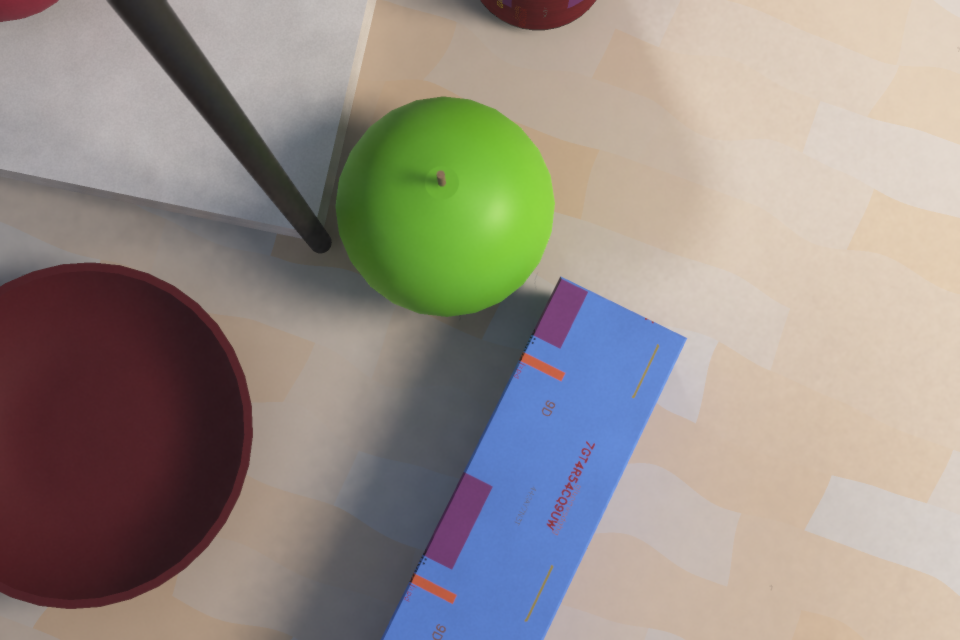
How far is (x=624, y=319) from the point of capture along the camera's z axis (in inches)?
14.31

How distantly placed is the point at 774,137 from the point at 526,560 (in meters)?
0.185

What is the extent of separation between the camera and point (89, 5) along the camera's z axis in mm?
401

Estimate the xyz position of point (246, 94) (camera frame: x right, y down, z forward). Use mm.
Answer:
(-85, -82, 396)

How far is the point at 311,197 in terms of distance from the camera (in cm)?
39.2

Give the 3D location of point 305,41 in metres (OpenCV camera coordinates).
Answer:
(-0.064, -0.102, 0.399)

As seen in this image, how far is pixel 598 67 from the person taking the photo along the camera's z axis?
0.415 metres

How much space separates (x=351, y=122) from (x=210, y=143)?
5.3cm

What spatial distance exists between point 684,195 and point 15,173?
24.6 centimetres

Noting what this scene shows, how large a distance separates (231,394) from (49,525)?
82 millimetres

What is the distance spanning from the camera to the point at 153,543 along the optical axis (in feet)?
1.255

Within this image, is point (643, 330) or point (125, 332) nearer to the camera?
point (643, 330)

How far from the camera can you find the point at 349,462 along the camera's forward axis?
0.397 metres

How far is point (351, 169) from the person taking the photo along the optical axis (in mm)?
354

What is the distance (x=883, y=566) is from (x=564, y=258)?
0.160 meters

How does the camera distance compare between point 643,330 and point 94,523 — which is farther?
point 94,523

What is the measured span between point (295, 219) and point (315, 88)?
7.1 centimetres

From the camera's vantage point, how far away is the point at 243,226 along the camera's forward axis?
40.7 cm

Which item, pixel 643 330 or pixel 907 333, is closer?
pixel 643 330

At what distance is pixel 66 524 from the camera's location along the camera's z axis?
1.277ft

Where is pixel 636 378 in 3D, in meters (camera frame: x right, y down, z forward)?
(0.052, 0.019, 0.361)
